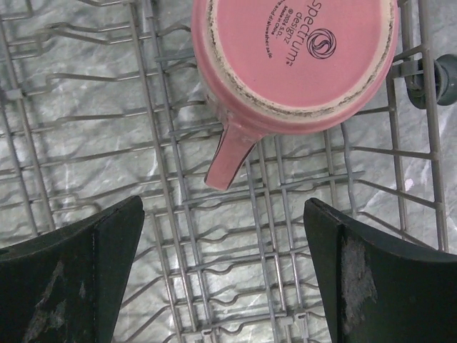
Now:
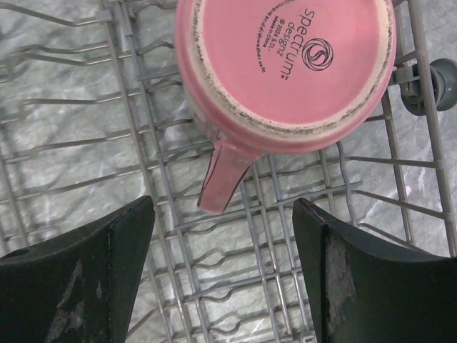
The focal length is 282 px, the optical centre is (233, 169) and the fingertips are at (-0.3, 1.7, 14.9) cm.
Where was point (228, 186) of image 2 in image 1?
[233, 163]
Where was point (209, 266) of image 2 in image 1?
[212, 240]
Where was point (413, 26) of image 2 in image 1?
[421, 21]
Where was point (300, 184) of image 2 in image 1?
[305, 170]
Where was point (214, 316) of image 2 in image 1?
[214, 288]
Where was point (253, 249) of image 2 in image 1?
[255, 229]
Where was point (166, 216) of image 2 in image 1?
[175, 191]
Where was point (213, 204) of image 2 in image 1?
[219, 180]
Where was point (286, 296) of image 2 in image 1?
[283, 275]
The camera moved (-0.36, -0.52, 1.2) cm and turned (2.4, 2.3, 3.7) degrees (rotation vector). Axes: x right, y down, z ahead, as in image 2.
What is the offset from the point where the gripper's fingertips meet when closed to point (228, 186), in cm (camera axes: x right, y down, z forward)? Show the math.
Same point in image 1: (233, 163)
Lens distortion: small
With the camera's turn undone = (233, 163) rotated by (-2.4, -2.3, -3.7) degrees = (222, 175)
Parallax in y = 175 - 186 = -11 px
Pixels from centre = 175 - 169 = 6 px
Depth = (focal length * move down - pixels from centre * move ahead) / parallax = (282 * (-0.52) - 6 * 1.2) / (-11) = (-146.64 - 7.2) / (-11) = -153.84 / (-11) = 14.0 cm
Right of the camera = (x - centre x) * depth / focal length = (228 - 233) * 14.0 / 282 = -0.2 cm
Down from the camera = (y - centre y) * depth / focal length = (186 - 169) * 14.0 / 282 = 0.8 cm
Offset = (right, down, depth) - fingertips = (-0.2, 0.8, 14.0) - (-0.3, 1.7, 14.9) = (0.1, -0.9, -0.9) cm
Between the fingers? maybe
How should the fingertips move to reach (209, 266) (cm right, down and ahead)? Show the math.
Same point in image 1: (212, 240)
Lens distortion: small, but there's too little parallax to triangulate reliably
Estimated depth ≈ 22.8 cm
Right of the camera = (x - centre x) * depth / focal length = (209 - 233) * 22.8 / 282 = -1.9 cm
Down from the camera = (y - centre y) * depth / focal length = (266 - 169) * 22.8 / 282 = 7.8 cm
Offset = (right, down, depth) - fingertips = (-1.9, 7.8, 22.8) - (-0.3, 1.7, 14.9) = (-1.6, 6.1, 7.9) cm
Between the fingers? no
